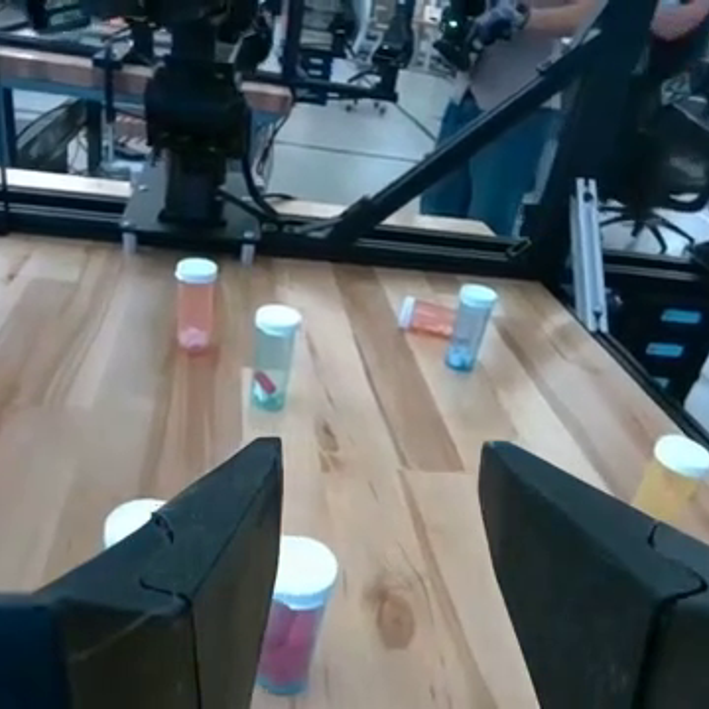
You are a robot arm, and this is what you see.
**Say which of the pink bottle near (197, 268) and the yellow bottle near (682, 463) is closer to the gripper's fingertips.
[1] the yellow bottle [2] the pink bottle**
[1] the yellow bottle

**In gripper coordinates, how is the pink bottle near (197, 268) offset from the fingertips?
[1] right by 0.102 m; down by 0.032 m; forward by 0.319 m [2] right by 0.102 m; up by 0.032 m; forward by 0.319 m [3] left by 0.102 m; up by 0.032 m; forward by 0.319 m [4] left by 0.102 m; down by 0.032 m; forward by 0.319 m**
[4] left by 0.102 m; down by 0.032 m; forward by 0.319 m

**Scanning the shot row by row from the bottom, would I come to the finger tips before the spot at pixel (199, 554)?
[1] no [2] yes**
[1] no

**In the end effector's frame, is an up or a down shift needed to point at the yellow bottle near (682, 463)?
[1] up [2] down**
[2] down

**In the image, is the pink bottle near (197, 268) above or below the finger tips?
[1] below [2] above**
[2] above

